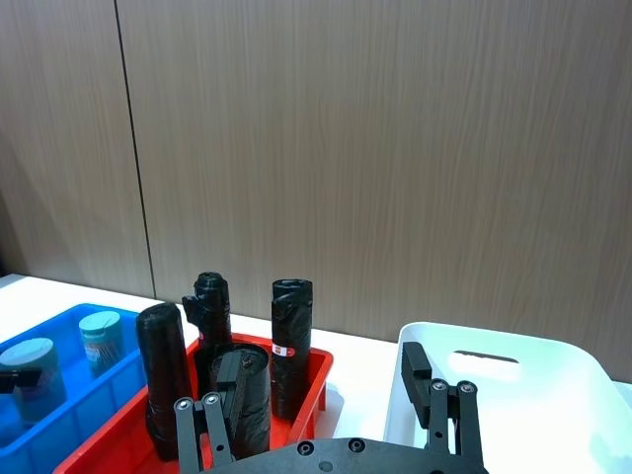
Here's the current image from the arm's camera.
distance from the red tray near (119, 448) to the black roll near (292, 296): 216 millimetres
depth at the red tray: 361 millimetres
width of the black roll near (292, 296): 40 millimetres
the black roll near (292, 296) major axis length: 162 millimetres
